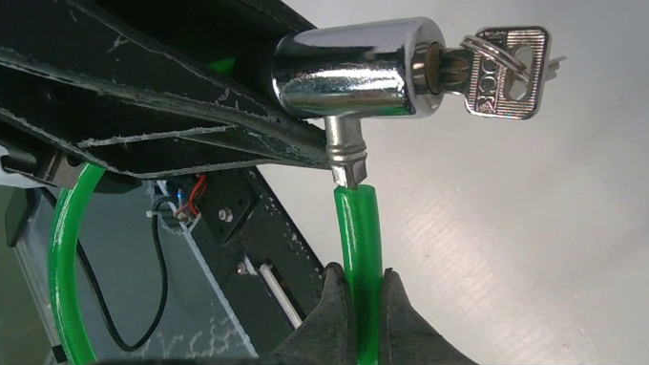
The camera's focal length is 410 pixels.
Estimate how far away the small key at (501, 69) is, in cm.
8.7
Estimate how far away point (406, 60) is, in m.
0.09
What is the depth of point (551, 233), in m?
0.24
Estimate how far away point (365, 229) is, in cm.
11.7
